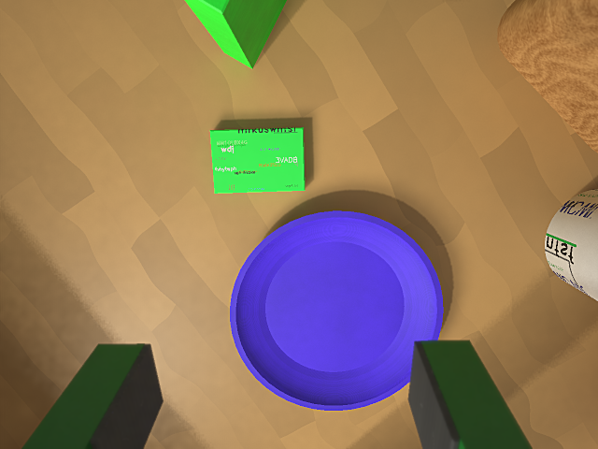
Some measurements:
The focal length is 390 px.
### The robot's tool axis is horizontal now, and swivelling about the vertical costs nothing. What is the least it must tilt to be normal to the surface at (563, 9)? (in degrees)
0 degrees.

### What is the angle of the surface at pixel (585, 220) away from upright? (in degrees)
3 degrees.

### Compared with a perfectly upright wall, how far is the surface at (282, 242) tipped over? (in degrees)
58 degrees.

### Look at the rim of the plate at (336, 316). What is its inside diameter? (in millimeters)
159 millimetres.

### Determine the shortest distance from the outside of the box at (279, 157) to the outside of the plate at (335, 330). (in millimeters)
19 millimetres.

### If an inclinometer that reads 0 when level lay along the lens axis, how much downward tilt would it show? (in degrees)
78 degrees.

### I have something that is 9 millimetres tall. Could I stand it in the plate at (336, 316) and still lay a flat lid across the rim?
Yes.

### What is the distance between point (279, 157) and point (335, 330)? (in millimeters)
150 millimetres.

